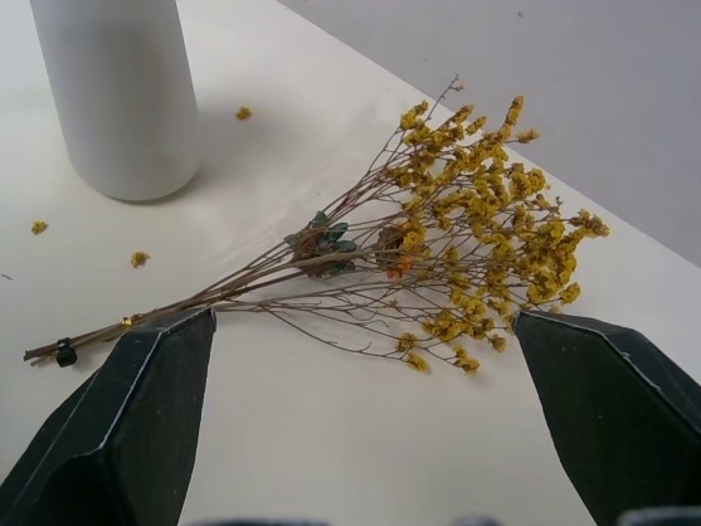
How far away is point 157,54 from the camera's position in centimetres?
25.2

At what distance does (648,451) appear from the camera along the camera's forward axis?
68mm

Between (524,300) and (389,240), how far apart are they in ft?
0.32

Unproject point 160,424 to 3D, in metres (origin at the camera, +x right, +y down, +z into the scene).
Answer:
(-0.028, 0.023, 0.070)

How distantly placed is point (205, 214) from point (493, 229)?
17.0 centimetres

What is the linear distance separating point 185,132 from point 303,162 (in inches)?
3.12

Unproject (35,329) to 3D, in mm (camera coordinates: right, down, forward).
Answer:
(-158, 33, 240)

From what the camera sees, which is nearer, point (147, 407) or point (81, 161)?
point (147, 407)

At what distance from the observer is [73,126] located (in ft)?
0.88

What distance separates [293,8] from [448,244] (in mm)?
245

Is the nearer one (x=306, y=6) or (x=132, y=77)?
(x=132, y=77)

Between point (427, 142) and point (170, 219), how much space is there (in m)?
0.16

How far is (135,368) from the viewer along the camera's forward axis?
68mm

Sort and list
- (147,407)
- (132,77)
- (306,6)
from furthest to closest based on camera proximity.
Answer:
(306,6) → (132,77) → (147,407)

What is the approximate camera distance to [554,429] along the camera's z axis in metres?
0.09

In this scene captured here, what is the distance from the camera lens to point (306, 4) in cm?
41.6

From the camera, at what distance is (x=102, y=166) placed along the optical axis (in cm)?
27.8

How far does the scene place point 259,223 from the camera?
0.30 metres

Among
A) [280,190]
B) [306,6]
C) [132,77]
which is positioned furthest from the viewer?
[306,6]

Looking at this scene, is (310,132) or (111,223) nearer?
(111,223)

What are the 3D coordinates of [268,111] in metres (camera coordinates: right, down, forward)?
(-0.058, -0.107, 0.351)

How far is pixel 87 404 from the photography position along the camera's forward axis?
0.202 feet

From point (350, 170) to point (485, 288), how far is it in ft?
0.40
